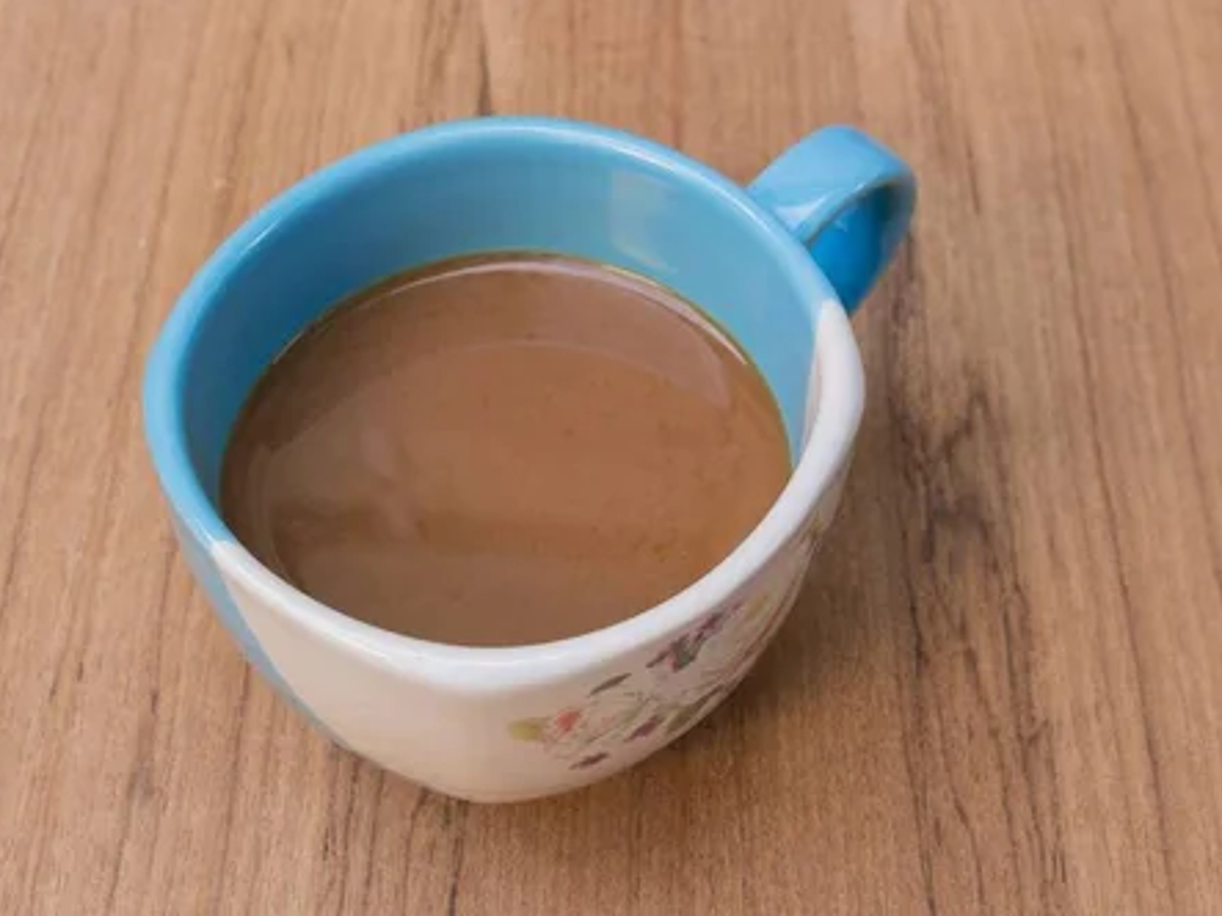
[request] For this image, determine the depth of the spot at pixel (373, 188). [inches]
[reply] 16.0 inches
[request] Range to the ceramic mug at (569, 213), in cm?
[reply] 41.7 centimetres
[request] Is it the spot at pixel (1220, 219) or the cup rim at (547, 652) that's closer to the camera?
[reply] the cup rim at (547, 652)
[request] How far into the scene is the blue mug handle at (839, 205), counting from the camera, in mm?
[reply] 396 millimetres
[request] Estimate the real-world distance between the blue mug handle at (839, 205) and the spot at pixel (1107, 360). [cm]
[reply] 6.9 centimetres
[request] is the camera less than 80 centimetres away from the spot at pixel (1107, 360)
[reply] yes
